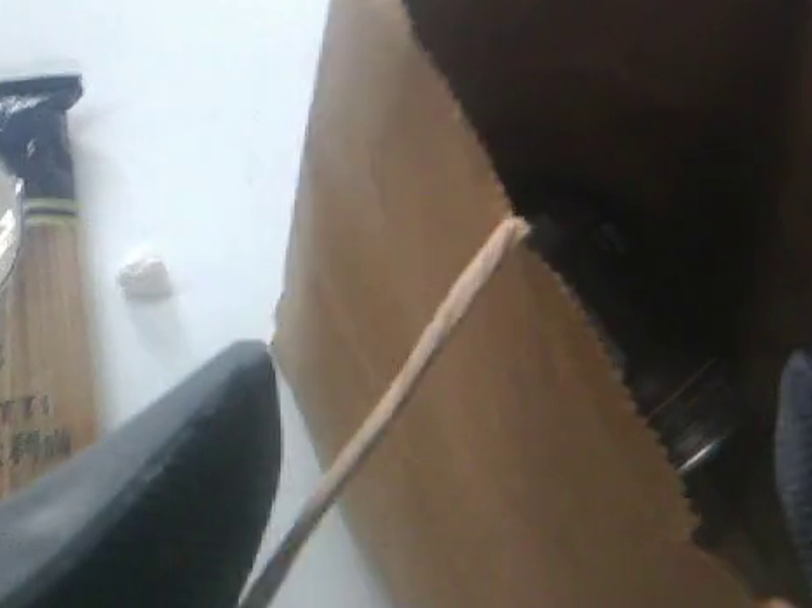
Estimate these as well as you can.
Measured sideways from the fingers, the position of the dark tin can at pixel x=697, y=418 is 0.020 m right.
